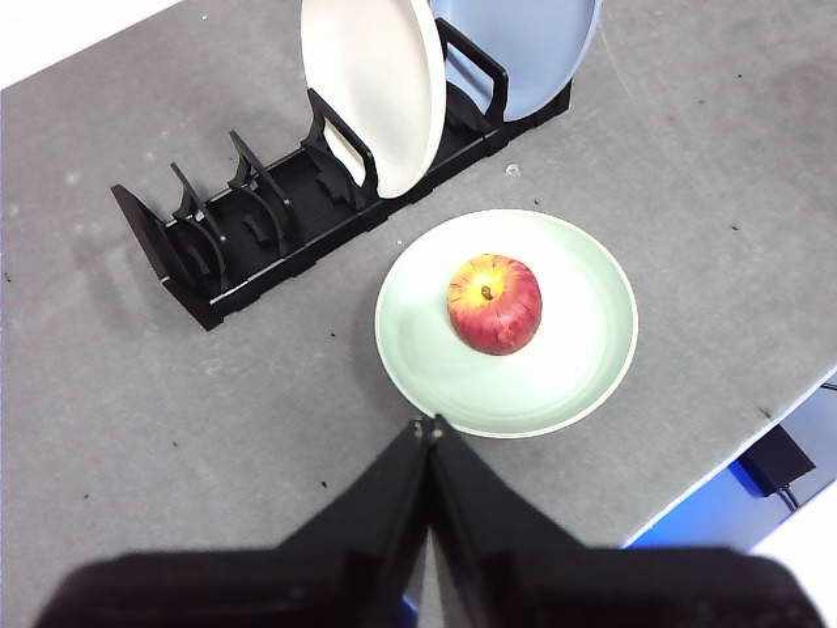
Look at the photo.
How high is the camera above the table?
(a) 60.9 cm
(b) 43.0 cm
b
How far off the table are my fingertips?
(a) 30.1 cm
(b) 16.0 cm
a
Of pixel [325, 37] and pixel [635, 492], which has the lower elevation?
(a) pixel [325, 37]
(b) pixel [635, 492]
b
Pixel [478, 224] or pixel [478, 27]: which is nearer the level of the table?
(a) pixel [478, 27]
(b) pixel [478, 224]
b
